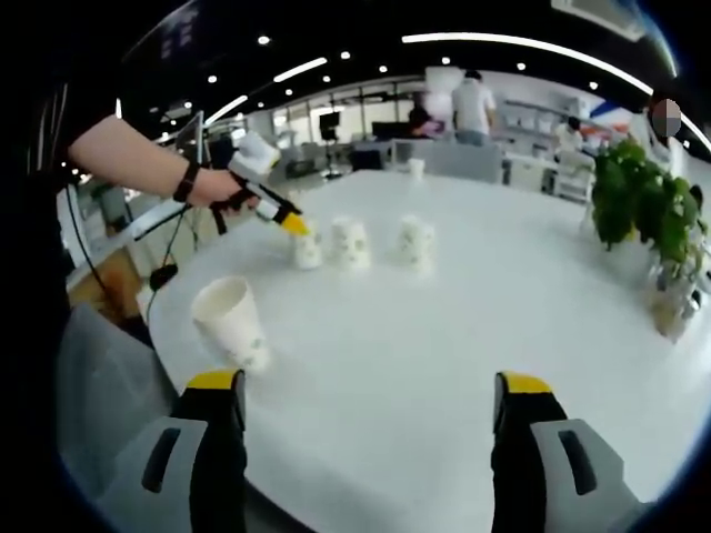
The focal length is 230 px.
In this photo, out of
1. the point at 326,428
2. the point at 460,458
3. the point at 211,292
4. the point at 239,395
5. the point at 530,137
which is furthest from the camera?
the point at 530,137

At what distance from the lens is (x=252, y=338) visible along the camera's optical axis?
0.22 m

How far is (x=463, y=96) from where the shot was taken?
1.70 m

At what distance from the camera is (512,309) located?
287 millimetres

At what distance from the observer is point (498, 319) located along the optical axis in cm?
27.6

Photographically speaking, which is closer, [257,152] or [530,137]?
[257,152]

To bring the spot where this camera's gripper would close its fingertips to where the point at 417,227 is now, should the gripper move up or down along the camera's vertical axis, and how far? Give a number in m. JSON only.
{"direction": "up", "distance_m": 0.121}

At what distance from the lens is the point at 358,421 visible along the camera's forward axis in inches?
7.40

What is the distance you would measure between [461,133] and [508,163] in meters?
0.66

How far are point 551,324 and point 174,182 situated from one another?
58.7 cm

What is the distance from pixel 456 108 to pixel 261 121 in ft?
15.64

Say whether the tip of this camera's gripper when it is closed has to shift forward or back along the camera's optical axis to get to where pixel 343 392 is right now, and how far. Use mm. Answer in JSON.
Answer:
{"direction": "forward", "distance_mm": 88}

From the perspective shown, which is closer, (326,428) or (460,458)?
(460,458)

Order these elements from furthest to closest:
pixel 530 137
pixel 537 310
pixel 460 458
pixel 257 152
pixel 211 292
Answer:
1. pixel 530 137
2. pixel 257 152
3. pixel 537 310
4. pixel 211 292
5. pixel 460 458

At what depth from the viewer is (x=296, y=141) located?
489.7cm

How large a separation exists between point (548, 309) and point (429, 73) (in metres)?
5.58

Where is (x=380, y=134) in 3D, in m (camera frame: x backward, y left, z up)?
(-4.593, -0.278, 2.995)

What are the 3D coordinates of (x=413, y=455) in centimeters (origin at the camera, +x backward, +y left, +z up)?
(-15.4, -3.9, -15.9)

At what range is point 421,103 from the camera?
99.94 inches

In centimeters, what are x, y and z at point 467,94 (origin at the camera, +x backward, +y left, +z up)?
(-166.9, -96.3, 170.7)

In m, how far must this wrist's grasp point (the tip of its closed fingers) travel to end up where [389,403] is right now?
0.10

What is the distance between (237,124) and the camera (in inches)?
168.09

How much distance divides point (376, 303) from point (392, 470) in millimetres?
219

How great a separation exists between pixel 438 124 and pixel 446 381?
319.4 cm

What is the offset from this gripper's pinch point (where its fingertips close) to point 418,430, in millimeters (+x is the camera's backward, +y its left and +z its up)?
(-47, -34, -89)

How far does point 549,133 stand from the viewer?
2945 mm

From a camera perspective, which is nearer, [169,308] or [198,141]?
[169,308]
